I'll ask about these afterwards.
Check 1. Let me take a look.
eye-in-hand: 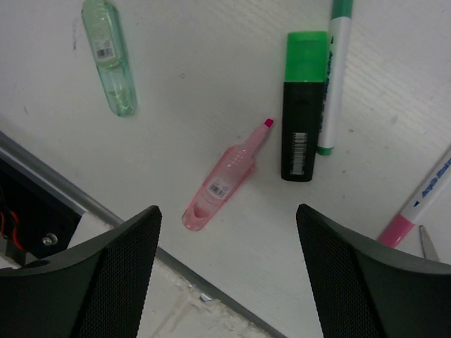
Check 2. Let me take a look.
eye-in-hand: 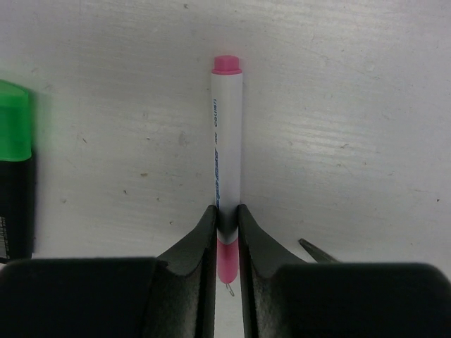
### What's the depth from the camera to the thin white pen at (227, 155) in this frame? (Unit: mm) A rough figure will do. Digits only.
131

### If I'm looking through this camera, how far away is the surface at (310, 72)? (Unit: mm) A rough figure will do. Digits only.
121

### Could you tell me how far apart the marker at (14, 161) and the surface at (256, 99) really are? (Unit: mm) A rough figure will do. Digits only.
116

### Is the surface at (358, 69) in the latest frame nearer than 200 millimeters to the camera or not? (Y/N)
Y

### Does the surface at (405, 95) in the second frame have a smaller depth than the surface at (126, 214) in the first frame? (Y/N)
Y

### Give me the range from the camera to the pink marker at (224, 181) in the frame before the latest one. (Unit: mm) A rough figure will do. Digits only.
227

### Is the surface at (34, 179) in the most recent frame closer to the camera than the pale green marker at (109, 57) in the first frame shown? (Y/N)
Y

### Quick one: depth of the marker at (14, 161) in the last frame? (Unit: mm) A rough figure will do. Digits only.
128

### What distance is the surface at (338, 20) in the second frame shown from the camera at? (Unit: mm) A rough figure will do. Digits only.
112

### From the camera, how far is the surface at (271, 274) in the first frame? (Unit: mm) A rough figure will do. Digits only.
251

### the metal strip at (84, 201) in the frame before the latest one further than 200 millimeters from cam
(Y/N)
Y

